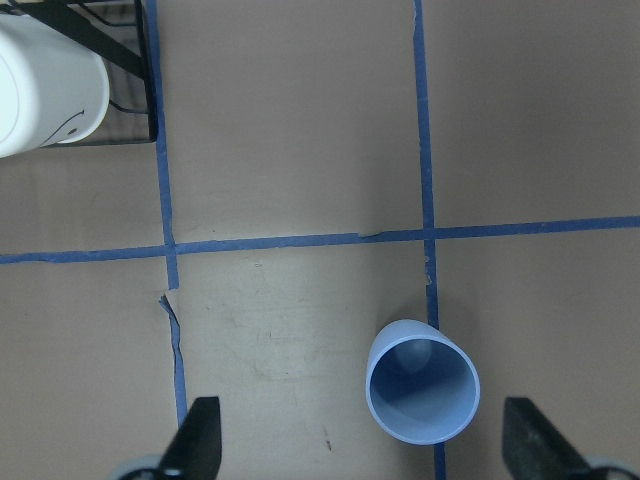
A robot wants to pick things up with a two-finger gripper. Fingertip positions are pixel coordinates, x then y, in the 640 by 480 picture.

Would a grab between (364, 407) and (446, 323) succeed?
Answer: Yes

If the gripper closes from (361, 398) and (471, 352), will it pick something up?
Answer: Yes

